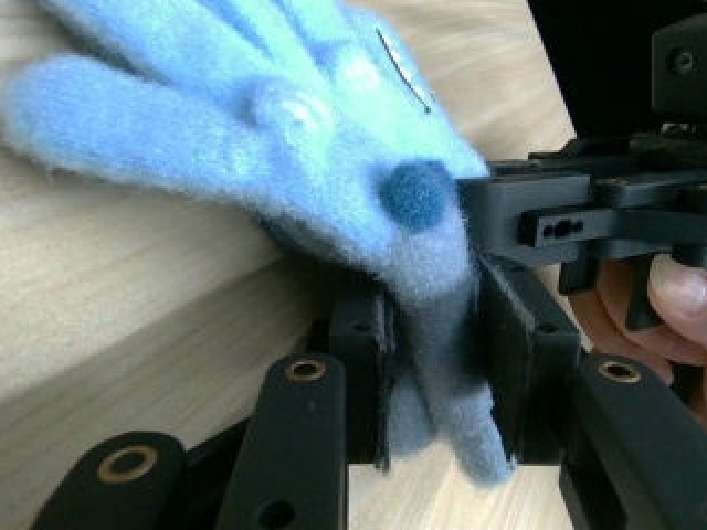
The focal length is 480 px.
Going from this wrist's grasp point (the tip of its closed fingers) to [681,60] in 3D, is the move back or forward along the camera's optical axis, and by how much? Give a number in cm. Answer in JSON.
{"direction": "forward", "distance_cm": 3.6}

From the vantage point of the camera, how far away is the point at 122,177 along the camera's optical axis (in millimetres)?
75

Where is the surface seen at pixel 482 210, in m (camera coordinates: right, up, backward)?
(0.030, 0.012, -0.107)

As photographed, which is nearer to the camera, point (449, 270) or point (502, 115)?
point (449, 270)

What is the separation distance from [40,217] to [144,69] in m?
0.030

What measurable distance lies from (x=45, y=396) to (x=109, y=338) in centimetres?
1.1

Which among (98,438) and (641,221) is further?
(641,221)

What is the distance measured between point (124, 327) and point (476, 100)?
18.1 cm

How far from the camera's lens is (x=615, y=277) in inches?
6.42

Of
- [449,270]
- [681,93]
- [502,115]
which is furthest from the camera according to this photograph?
[502,115]

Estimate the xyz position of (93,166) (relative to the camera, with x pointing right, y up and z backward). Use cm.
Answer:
(-3.7, 1.4, -7.2)

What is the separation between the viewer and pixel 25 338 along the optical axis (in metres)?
0.067

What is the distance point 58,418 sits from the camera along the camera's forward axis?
67 millimetres

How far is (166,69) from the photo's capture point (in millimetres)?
83

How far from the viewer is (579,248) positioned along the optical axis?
0.412 feet

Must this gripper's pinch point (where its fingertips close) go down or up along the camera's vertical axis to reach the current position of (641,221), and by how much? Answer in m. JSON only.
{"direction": "up", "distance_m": 0.019}

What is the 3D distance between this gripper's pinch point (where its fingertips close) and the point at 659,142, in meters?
0.108

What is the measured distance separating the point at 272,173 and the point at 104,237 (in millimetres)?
28

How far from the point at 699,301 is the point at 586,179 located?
0.049 metres

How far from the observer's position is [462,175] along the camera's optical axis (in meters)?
0.116

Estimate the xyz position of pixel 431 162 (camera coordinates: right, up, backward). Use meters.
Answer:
(0.018, 0.023, -0.106)

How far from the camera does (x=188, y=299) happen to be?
8.6 cm

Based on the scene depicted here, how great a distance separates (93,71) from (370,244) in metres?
0.052

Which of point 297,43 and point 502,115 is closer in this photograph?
point 297,43

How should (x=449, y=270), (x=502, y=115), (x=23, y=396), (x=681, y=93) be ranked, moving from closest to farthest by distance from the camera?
(x=23, y=396) → (x=449, y=270) → (x=681, y=93) → (x=502, y=115)

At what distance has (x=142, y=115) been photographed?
74 millimetres

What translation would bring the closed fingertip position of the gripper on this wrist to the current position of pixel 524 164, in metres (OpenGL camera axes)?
(0.033, 0.038, -0.029)
